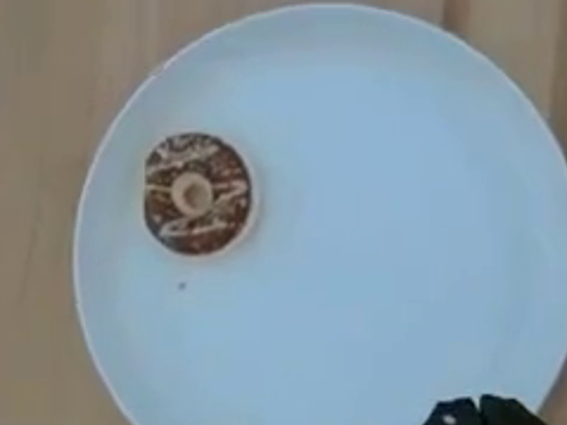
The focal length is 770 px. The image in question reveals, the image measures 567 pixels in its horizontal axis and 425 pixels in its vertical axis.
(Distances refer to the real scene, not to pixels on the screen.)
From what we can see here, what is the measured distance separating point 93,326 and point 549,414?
18.2 cm

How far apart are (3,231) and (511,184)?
0.206m

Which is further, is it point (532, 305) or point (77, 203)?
point (77, 203)

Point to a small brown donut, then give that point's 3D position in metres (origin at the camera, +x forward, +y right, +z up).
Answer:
(198, 193), at (0.304, -0.031, 0.007)

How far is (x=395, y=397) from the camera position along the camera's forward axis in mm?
287

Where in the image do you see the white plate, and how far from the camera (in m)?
[342,300], 0.300 m

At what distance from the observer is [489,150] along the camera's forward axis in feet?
0.972

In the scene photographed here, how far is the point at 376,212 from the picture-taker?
1.001ft

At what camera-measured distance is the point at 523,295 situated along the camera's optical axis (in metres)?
0.284

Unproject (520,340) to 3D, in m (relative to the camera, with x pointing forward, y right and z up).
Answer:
(0.279, 0.090, -0.048)

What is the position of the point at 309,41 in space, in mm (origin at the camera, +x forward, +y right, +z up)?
(305, 11, 65)

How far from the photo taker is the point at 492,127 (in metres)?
0.294

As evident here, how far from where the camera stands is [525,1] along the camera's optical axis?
308 millimetres

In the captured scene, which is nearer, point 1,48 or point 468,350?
point 468,350

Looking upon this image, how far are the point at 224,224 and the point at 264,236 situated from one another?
0.057 ft

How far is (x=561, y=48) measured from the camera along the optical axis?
0.998 ft

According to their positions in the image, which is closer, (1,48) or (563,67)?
(563,67)

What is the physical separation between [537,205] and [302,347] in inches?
4.17

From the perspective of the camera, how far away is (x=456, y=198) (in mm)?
301
